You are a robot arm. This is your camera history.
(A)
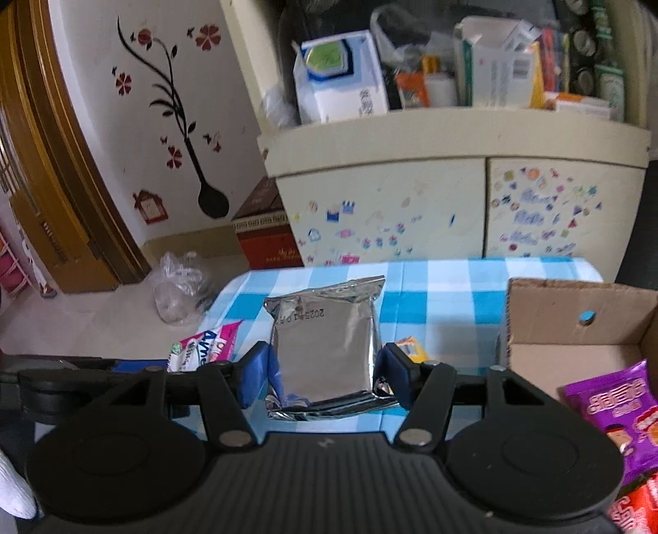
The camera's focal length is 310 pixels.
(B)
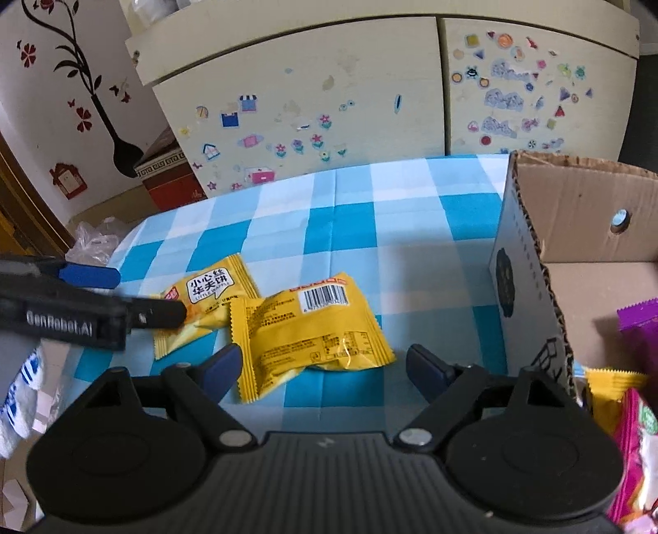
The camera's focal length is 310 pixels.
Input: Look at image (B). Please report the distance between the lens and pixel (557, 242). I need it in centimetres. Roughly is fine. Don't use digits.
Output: Fifteen centimetres.
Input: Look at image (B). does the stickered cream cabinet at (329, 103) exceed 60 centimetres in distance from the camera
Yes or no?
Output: No.
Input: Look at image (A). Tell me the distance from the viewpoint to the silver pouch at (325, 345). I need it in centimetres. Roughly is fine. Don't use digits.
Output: Thirteen centimetres.
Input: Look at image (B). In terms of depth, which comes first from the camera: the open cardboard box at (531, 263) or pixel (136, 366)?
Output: The open cardboard box at (531, 263).
